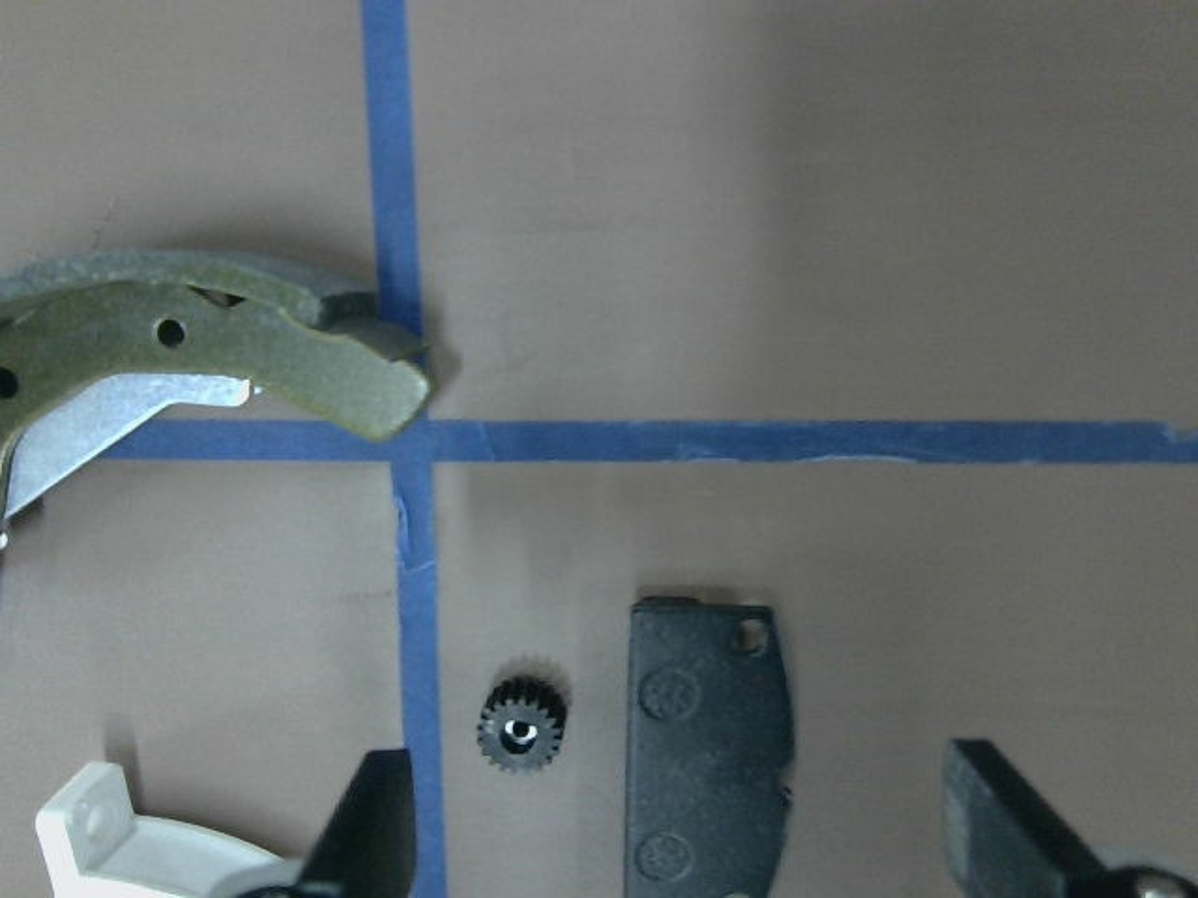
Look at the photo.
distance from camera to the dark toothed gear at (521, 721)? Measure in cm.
Maybe 21.6cm.
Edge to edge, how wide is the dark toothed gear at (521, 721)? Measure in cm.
About 2.0cm, judging by the image.
